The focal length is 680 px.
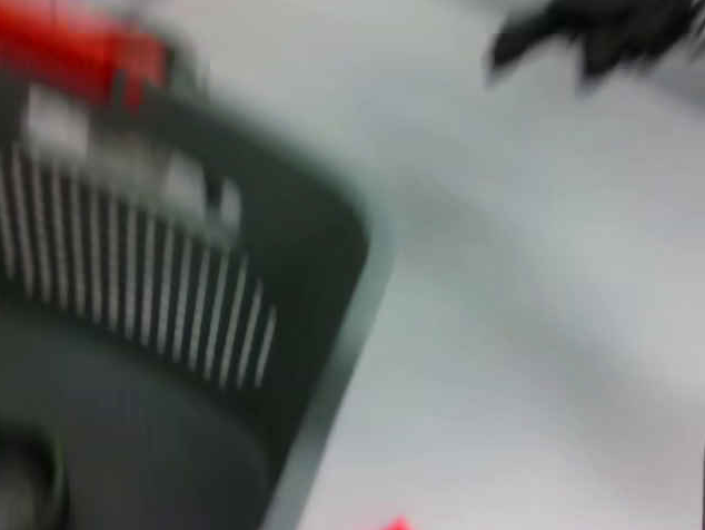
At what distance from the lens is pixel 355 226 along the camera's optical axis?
0.870ft

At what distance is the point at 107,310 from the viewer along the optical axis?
37.7 centimetres

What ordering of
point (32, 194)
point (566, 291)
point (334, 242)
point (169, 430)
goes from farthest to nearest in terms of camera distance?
1. point (566, 291)
2. point (169, 430)
3. point (32, 194)
4. point (334, 242)

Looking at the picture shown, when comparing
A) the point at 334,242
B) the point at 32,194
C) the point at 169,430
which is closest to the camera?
the point at 334,242

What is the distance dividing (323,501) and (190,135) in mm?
224

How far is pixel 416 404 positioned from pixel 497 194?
24.4 cm

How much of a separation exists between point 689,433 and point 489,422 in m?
0.153

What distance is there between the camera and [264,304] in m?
0.327

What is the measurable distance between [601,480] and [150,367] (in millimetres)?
294

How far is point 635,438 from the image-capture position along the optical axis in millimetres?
473

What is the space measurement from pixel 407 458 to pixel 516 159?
344mm

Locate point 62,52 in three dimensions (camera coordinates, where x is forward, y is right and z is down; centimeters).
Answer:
(28.4, -12.1, -8.8)

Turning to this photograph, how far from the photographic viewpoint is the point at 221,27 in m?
0.679

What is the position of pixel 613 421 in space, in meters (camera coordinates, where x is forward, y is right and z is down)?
(0.478, 0.182, 0.109)

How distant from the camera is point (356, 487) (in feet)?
1.315

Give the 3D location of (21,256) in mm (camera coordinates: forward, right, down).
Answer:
(367, -178, -4)

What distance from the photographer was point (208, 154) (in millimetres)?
285

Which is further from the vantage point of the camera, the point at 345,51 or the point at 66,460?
the point at 345,51

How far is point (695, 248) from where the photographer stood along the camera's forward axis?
0.631 meters

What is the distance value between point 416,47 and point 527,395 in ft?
1.406

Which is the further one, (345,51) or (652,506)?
(345,51)

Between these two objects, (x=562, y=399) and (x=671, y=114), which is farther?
(x=671, y=114)

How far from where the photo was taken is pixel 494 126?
682 mm
